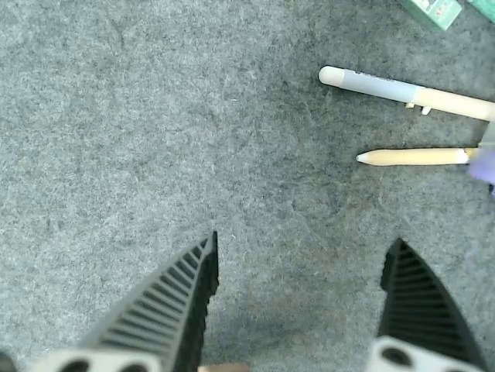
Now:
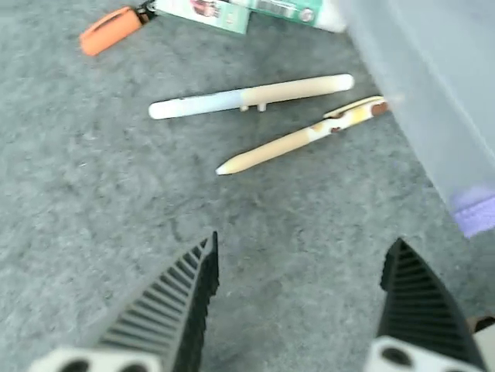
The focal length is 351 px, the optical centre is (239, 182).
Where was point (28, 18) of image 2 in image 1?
out of view
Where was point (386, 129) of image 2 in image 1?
out of view
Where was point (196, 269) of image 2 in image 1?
on the gripper
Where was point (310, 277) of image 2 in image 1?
hidden
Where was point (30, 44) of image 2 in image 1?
out of view
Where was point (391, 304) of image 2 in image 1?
on the gripper
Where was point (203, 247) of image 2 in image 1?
on the gripper
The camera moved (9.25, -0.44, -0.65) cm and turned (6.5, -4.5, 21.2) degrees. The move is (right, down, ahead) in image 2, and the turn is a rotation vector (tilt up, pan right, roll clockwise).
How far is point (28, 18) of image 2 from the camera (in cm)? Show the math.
In image 1: out of view, so can't triangulate
Depth by eye ≈ 20.0 cm
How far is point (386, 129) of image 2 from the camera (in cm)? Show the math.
In image 1: out of view, so can't triangulate
Depth by eye ≈ 23.0 cm
